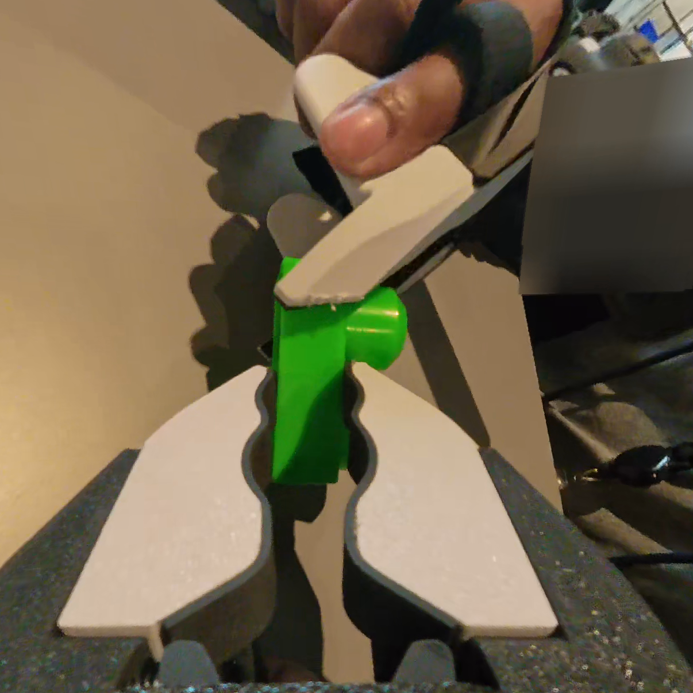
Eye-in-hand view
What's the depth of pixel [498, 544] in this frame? Approximately 2.8 inches.
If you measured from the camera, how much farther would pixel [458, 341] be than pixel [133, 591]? Approximately 9.3 inches.
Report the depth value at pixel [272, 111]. Approximately 10.5 inches.
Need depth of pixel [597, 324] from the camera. Approximately 14.9 inches.
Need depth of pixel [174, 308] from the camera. Approximately 6.5 inches.
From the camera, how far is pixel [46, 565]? Approximately 2.4 inches.
